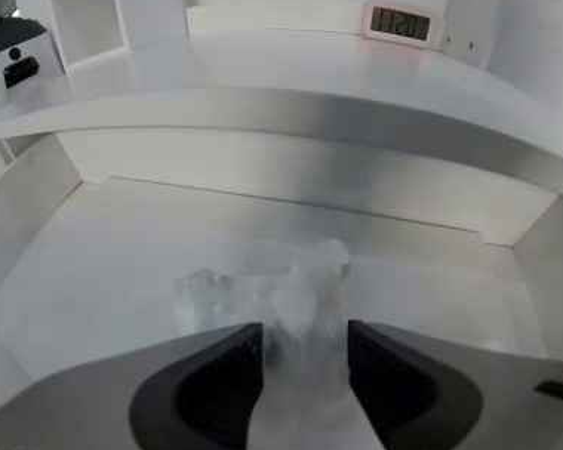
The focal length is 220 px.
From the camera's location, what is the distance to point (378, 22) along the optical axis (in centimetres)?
28.5

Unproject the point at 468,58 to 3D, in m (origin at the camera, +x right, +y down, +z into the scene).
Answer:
(0.343, -0.313, 0.270)

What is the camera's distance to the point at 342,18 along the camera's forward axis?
1.311 feet

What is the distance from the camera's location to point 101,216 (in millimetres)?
196

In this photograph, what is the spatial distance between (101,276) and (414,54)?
45.4 centimetres

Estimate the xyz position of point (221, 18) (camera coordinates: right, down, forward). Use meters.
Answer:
(-0.174, -0.549, 0.460)

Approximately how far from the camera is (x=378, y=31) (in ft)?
0.97

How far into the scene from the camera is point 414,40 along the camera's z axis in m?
0.29

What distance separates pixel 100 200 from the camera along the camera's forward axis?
8.35 inches

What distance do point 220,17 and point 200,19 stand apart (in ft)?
0.20

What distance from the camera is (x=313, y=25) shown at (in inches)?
16.90

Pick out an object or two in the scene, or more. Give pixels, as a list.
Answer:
- desk drawer (51, 242)

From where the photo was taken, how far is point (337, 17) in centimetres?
40.1
